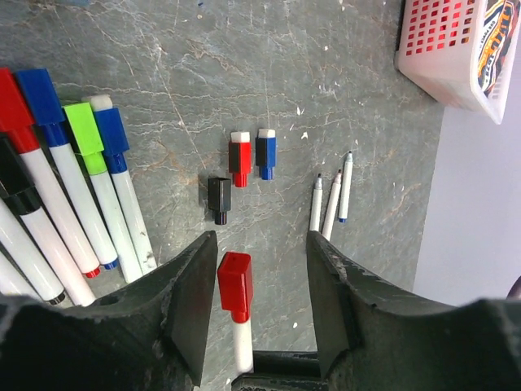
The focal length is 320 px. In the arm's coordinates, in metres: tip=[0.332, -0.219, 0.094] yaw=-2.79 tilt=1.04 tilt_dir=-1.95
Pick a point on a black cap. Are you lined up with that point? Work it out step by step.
Black cap: at (19, 193)
Spot straight below the gripper: (163, 210)
Gap right in the image ≈ -0.075 m
Gap up in the image ≈ 0.022 m
Image right, in the arm's axes = (cos(yaw), sin(yaw)) = (cos(-2.79), sin(-2.79)) = (-0.939, -0.344)
Image up, in the arm's axes = (-sin(yaw), cos(yaw)) = (0.344, -0.939)
Move = gap right · image right + gap up · image up = -0.075 · (-0.939, -0.344) + 0.022 · (0.344, -0.939) = (0.078, 0.005) m
Target = tip + move = (0.332, -0.219) + (0.078, 0.005) = (0.410, -0.214) m
Length of the move = √(0.078² + 0.005²) = 0.078 m
Lined up (within 0.02 m)? 0.078 ≥ 0.02, so no
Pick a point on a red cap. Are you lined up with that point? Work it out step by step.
Red cap: at (234, 272)
Spot straight below the gripper: (163, 210)
Gap right in the image ≈ -0.023 m, ignoring height (the point only appears right of the landing spot because of the viewpoint)
Gap up in the image ≈ -0.008 m
Image right, in the arm's axes = (cos(yaw), sin(yaw)) = (cos(-2.79), sin(-2.79)) = (-0.939, -0.344)
Image up, in the arm's axes = (-sin(yaw), cos(yaw)) = (0.344, -0.939)
Move = gap right · image right + gap up · image up = -0.023 · (-0.939, -0.344) + (-0.008) · (0.344, -0.939) = (0.019, 0.015) m
Target = tip + move = (0.332, -0.219) + (0.019, 0.015) = (0.351, -0.204) m
Length of the move = √(0.019² + 0.015²) = 0.024 m
Lined up (within 0.02 m)? 0.024 ≥ 0.02, so no
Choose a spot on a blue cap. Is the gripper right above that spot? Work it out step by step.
Blue cap: at (35, 81)
Spot straight below the gripper: (163, 210)
Gap right in the image ≈ -0.065 m
Gap up in the image ≈ 0.070 m
Image right, in the arm's axes = (cos(yaw), sin(yaw)) = (cos(-2.79), sin(-2.79)) = (-0.939, -0.344)
Image up, in the arm's axes = (-sin(yaw), cos(yaw)) = (0.344, -0.939)
Move = gap right · image right + gap up · image up = -0.065 · (-0.939, -0.344) + 0.070 · (0.344, -0.939) = (0.085, -0.043) m
Target = tip + move = (0.332, -0.219) + (0.085, -0.043) = (0.417, -0.262) m
Length of the move = √(0.085² + (-0.043)²) = 0.095 m
Lined up (within 0.02 m)? 0.095 ≥ 0.02, so no
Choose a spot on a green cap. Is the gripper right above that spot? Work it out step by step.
Green cap: at (78, 113)
Spot straight below the gripper: (163, 210)
Gap right in the image ≈ -0.049 m
Gap up in the image ≈ 0.057 m
Image right, in the arm's axes = (cos(yaw), sin(yaw)) = (cos(-2.79), sin(-2.79)) = (-0.939, -0.344)
Image up, in the arm's axes = (-sin(yaw), cos(yaw)) = (0.344, -0.939)
Move = gap right · image right + gap up · image up = -0.049 · (-0.939, -0.344) + 0.057 · (0.344, -0.939) = (0.066, -0.037) m
Target = tip + move = (0.332, -0.219) + (0.066, -0.037) = (0.398, -0.256) m
Length of the move = √(0.066² + (-0.037)²) = 0.076 m
Lined up (within 0.02 m)? 0.076 ≥ 0.02, so no
